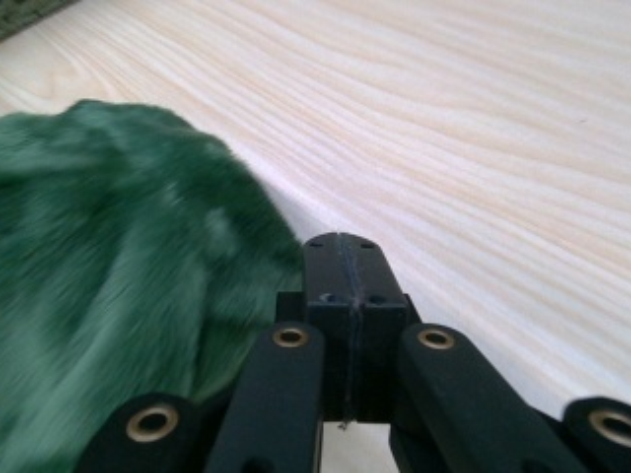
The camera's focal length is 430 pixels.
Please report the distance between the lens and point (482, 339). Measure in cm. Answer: Around 15.1 cm.
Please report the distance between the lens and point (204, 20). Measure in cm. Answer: Around 27.7 cm.
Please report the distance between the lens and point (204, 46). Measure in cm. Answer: Around 26.2 cm.
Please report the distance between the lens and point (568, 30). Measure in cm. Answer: Around 23.8 cm.
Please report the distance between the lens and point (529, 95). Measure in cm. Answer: Around 21.3 cm.
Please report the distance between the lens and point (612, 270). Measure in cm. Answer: Around 16.1 cm.
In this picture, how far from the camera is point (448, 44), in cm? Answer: Around 24.0 cm.
